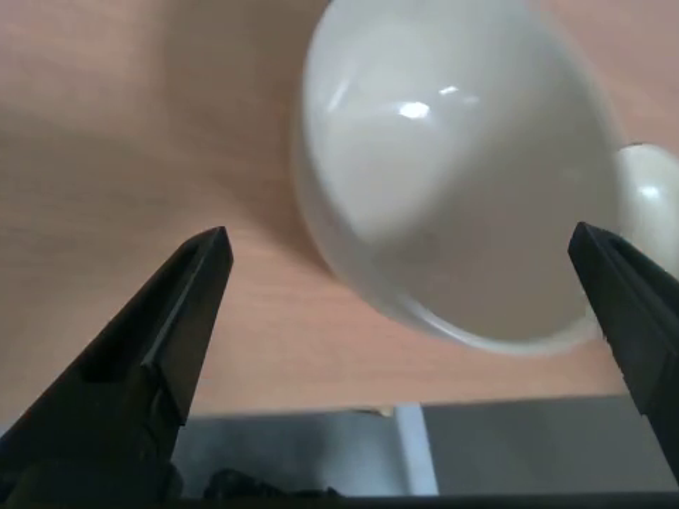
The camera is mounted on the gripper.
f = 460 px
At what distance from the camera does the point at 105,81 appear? The camera is 17.3 cm from the point at 105,81.
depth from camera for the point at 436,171 The depth is 21.8 cm.
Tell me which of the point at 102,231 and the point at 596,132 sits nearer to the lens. Looks like the point at 102,231.
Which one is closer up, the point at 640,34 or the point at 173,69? That's the point at 173,69.
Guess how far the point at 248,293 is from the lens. 17.4 cm, roughly.
